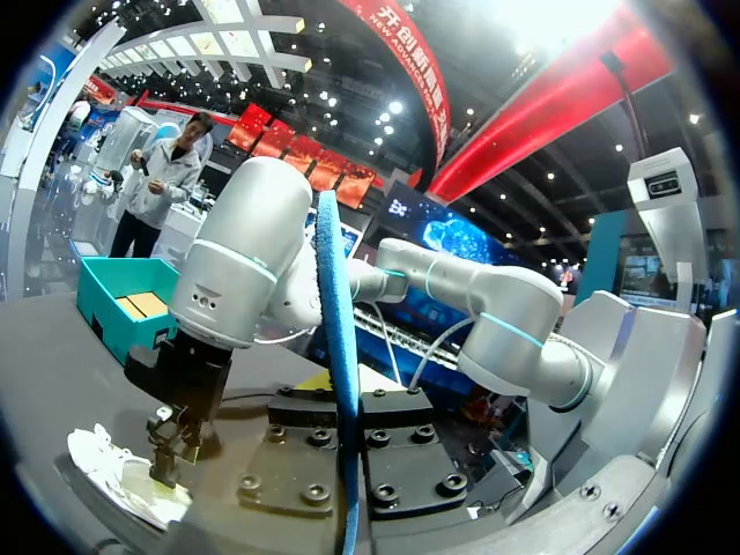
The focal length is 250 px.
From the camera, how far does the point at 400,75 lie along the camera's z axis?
313.5 cm

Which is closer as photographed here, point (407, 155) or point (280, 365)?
point (280, 365)

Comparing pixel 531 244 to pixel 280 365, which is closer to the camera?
pixel 280 365

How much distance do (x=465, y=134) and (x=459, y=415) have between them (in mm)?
5371

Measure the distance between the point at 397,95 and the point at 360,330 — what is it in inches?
169.17

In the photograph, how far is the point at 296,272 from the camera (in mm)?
249

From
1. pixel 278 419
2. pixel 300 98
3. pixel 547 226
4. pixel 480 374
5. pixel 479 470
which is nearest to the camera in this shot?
pixel 278 419

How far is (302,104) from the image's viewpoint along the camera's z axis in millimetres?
4978

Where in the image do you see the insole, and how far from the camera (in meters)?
(338, 347), 0.076 meters

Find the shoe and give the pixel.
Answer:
(116,470)

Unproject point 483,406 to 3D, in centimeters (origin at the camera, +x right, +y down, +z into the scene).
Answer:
(178.2, 189.5, 289.4)

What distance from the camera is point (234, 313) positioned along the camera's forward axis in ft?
0.609

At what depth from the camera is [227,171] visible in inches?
200.61

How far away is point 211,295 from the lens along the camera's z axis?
0.173 m

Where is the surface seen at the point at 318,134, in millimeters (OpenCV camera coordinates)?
(-1154, -3782, 5679)

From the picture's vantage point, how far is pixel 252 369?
0.681m

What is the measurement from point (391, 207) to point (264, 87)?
5.197m

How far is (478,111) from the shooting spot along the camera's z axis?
362.7 centimetres

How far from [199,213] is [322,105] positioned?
12.388ft
